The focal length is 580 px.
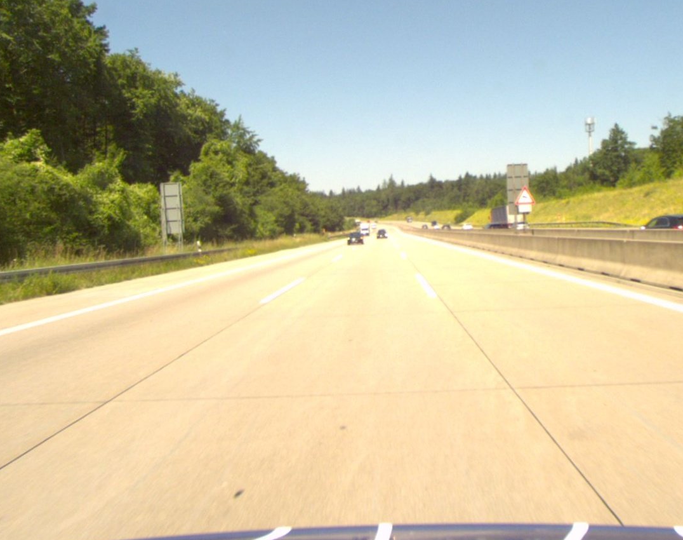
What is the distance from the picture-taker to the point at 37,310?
14785 millimetres

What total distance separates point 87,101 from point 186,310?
5651cm

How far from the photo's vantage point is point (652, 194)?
6899 centimetres

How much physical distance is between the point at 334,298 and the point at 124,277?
11.2 meters

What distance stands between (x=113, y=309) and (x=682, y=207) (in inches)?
2344

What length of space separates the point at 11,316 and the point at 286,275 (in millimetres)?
10320

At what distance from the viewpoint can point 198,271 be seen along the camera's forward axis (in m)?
27.4

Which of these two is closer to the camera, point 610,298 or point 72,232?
point 610,298

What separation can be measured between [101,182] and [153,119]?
50.9 meters

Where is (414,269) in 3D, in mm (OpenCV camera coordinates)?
(2920, -53, 22067)

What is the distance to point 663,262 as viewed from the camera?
40.7 ft

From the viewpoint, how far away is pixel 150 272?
2454cm

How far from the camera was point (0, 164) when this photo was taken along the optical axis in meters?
21.9

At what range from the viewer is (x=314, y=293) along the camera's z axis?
50.8 feet

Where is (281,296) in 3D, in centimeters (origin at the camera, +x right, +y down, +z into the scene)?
(-148, 65, 1520)

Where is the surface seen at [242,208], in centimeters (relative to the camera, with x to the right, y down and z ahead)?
(-903, -595, 5495)

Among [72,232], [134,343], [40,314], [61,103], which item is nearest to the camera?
[134,343]

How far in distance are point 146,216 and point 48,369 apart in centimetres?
3098

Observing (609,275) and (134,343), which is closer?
(134,343)

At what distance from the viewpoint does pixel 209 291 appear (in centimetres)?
1741

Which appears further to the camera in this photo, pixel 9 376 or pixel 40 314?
pixel 40 314

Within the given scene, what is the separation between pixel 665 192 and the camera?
66.1 metres

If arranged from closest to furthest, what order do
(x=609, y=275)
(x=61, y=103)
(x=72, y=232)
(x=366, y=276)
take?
(x=609, y=275)
(x=366, y=276)
(x=72, y=232)
(x=61, y=103)
